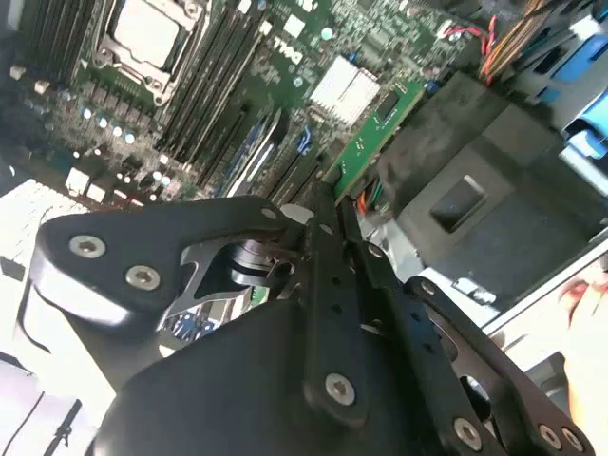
Question: Is distance camera to the surface at 135,42 smaller than 70 centimeters?
Answer: Yep

Question: Depth estimate for the surface at 163,88, please. In centimetres, please. A rough figure will do.
Answer: Estimated at 32 centimeters.

Question: How far back from the lens is the surface at 82,279? In centimetres, please. A rough figure will do.
Answer: 7 centimeters or so.

Question: Can you tell how far the surface at 98,275 is from the camera? In centimetres, please. A rough figure will do.
Answer: Around 7 centimeters.

Question: Which is farther away in this picture, the surface at 380,255 or the surface at 426,32?
Answer: Looks like the surface at 426,32.

Question: Camera-to-surface at 219,18 range? In centimetres, please. A rough figure will do.
Answer: About 29 centimeters from the camera.

